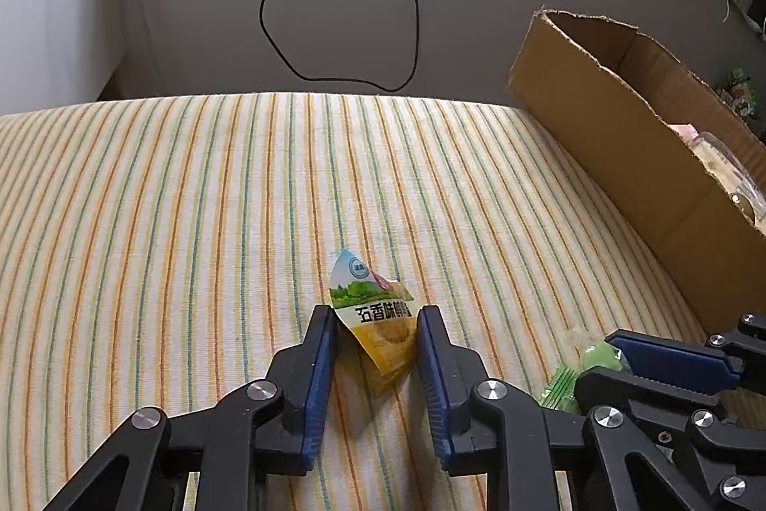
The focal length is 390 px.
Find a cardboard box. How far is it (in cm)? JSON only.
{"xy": [595, 82], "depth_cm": 17.6}
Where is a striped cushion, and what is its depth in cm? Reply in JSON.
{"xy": [102, 260], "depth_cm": 11.8}
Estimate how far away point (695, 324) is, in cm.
15.1
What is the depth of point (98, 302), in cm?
10.8
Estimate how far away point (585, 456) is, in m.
0.060
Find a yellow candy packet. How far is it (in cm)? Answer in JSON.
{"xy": [371, 306], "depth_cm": 10.8}
